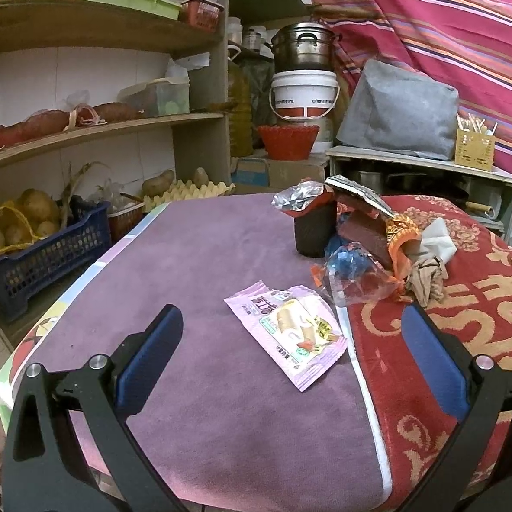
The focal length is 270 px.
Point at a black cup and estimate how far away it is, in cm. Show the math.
Pixel: (315, 228)
Edges: (294, 229), (336, 229)
Size in pixels = 336 - 294 = 42 px
True size ~ 5.4 cm
Depth = focal length * true size / size in pixels = 270 * 5.4 / 42 = 34.7 cm
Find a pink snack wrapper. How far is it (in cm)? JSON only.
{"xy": [294, 324], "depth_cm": 21.3}
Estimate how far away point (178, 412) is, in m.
0.149
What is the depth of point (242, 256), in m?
0.364
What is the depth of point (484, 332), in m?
0.203
